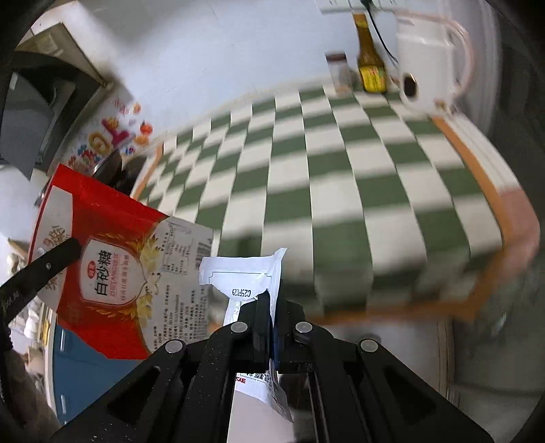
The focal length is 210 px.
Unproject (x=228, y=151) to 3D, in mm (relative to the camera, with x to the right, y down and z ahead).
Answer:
(-109, -204, 491)

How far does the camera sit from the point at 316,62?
0.46 metres

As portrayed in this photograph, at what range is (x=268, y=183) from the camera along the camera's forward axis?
0.38 meters

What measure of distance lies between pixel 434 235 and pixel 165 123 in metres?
0.85

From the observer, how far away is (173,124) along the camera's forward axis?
64.4 cm

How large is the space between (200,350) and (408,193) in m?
0.32

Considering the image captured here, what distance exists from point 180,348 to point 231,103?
2.345 feet

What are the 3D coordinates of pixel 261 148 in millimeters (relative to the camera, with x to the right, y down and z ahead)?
(-23, -188, 446)

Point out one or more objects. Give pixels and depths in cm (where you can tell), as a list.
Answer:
- counter (341, 170): 33.3 cm
- wall decals (106, 136): 62.3 cm
- brown bottle (370, 65): 37.3 cm
- white kettle (426, 68)

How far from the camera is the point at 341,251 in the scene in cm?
26.2

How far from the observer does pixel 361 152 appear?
33.9 cm

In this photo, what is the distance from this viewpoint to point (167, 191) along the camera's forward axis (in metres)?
0.51

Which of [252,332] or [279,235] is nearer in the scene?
[252,332]

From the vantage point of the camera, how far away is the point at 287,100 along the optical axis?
54.5 cm

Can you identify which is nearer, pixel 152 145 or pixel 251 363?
pixel 251 363

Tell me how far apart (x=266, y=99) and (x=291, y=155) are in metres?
0.34

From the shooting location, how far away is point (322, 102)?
0.48 metres

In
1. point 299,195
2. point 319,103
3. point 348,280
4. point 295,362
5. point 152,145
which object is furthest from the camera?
point 152,145
